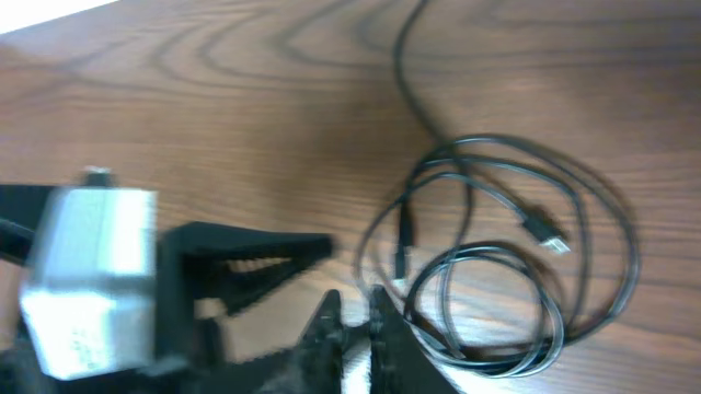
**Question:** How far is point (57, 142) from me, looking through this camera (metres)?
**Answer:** 0.547 metres

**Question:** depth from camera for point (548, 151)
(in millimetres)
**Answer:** 259 millimetres

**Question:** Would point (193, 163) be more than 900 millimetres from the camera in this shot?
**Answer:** Nope

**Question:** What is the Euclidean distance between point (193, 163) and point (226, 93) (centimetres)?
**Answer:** 9.0 centimetres

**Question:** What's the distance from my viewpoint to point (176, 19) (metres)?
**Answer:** 0.445 metres

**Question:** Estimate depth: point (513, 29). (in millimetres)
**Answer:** 275 millimetres

